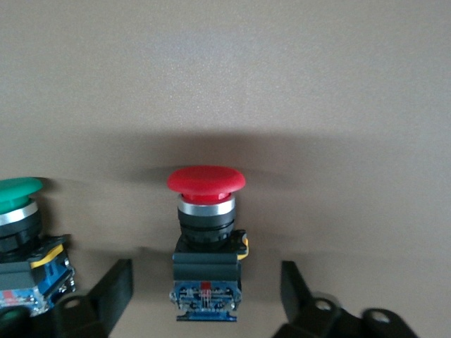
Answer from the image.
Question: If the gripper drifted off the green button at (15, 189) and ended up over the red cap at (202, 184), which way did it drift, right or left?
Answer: right

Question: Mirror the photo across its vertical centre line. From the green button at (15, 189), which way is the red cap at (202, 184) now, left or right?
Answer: left

